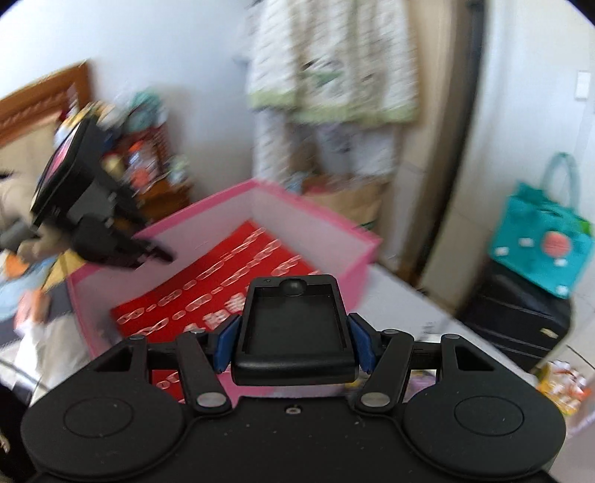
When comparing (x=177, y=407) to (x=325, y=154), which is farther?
(x=325, y=154)

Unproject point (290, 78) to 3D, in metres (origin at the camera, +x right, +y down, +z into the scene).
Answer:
(-0.004, -0.477, 0.627)

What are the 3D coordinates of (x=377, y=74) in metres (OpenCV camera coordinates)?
(0.286, -0.612, 0.747)

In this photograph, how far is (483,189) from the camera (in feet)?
2.398

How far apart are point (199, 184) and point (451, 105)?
1.264m

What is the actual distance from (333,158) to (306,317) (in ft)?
4.402

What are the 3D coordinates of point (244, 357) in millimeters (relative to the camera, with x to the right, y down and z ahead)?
(-19, 40, 106)

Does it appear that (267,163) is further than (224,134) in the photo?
No

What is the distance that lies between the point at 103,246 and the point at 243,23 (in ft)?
4.307

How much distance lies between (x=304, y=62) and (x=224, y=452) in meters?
0.834

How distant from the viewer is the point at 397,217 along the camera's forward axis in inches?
47.32

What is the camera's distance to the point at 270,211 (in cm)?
39.8

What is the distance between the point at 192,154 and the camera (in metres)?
1.264

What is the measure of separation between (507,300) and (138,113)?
1445 mm

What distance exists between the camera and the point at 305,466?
0.129 feet

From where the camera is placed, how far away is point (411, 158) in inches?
39.93

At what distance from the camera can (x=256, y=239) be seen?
417 mm

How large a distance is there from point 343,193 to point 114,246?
2.892ft

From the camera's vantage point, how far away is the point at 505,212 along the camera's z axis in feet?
1.826

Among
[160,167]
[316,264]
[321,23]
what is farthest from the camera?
[160,167]

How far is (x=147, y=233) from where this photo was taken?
302mm

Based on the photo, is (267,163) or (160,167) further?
(160,167)

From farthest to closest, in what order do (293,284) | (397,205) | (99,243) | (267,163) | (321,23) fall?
(397,205), (267,163), (321,23), (99,243), (293,284)
